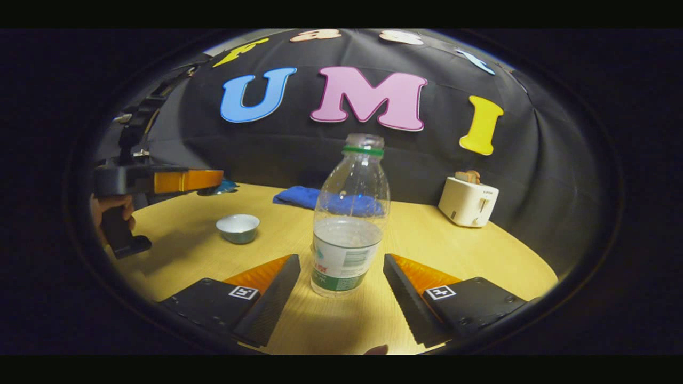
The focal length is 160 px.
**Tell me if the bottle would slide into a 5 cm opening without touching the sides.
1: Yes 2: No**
2

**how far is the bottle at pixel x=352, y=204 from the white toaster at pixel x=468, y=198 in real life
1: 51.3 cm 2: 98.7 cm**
1

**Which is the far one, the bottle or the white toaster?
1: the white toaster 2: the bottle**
1

